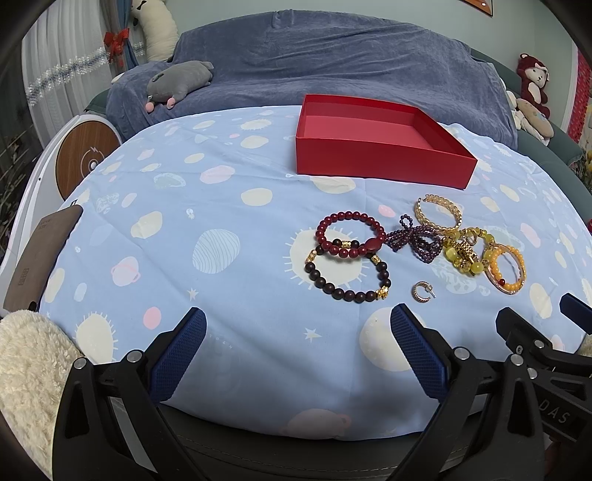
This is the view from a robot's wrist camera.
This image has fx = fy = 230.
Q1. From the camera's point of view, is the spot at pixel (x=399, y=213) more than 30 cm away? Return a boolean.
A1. False

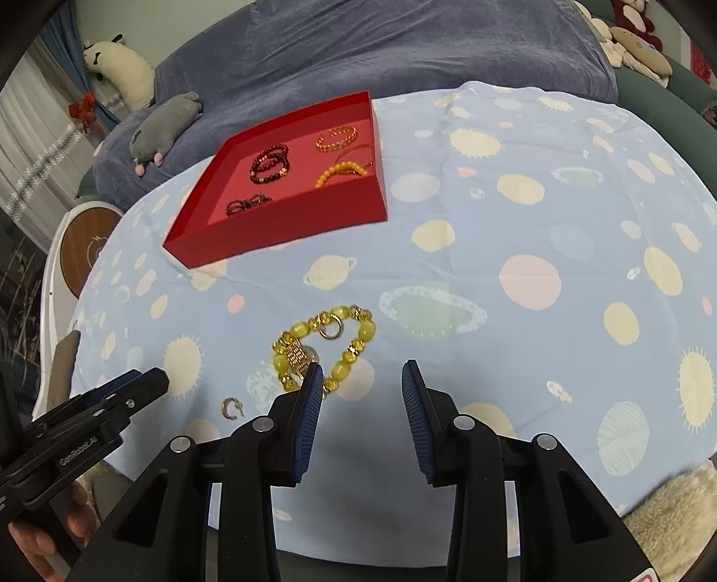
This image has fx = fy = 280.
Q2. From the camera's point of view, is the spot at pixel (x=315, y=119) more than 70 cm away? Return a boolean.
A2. False

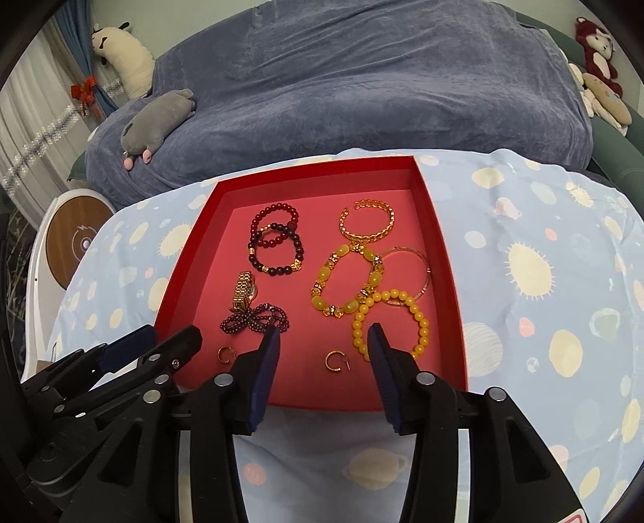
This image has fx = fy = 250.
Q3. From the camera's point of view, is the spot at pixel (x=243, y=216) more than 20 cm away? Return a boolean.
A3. True

